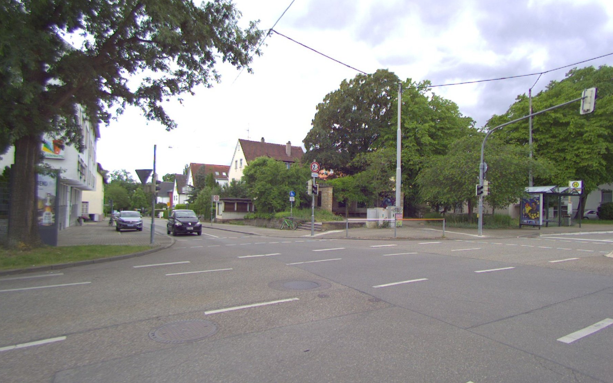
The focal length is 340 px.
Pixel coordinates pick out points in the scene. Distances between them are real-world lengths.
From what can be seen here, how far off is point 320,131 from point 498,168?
18.0 metres

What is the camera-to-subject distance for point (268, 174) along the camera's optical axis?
3026cm

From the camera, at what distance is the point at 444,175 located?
79.5 ft

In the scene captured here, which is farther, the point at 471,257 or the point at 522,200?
the point at 522,200

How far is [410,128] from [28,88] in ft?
103

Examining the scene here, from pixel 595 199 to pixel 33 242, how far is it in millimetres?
52550

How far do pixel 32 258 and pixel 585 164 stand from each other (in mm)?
37379

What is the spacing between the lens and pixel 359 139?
1630 inches

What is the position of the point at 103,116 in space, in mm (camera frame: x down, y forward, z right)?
(-3033, 14399, -8525)

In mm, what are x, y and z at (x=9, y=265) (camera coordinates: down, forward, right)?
(1630, 7836, -6845)

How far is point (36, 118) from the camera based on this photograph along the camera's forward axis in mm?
8876

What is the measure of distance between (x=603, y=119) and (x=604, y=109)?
2652 millimetres

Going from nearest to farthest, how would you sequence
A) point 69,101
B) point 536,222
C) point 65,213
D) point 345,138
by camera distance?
point 69,101 < point 536,222 < point 65,213 < point 345,138

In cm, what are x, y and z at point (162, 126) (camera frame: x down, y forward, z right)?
(-261, 1433, -604)

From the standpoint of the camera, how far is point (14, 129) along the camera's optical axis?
8.64m

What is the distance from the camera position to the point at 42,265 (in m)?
8.14

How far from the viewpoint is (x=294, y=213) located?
26200mm

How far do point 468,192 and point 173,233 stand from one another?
18342mm

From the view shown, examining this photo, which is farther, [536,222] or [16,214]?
[536,222]

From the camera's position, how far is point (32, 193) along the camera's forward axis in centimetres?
942

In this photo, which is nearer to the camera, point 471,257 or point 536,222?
point 471,257

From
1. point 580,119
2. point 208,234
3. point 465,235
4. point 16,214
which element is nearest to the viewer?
point 16,214

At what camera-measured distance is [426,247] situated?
11919 millimetres
